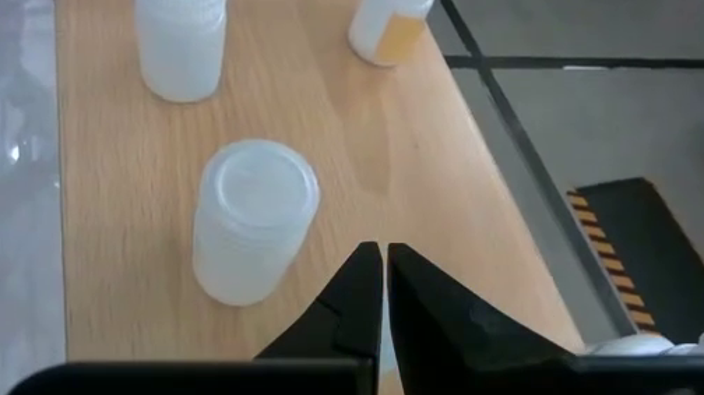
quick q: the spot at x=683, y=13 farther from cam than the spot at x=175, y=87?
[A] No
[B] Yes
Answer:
B
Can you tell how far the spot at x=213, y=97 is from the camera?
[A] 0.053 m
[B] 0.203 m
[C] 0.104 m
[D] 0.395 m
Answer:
B
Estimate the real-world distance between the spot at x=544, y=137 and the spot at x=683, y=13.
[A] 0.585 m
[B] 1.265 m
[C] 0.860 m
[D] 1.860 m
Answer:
D
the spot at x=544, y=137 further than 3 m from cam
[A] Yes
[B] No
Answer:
B
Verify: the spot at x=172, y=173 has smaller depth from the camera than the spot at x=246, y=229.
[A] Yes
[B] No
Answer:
B
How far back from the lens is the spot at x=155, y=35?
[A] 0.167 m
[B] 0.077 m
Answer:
A
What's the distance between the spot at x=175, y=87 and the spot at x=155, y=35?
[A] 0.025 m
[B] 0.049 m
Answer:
A
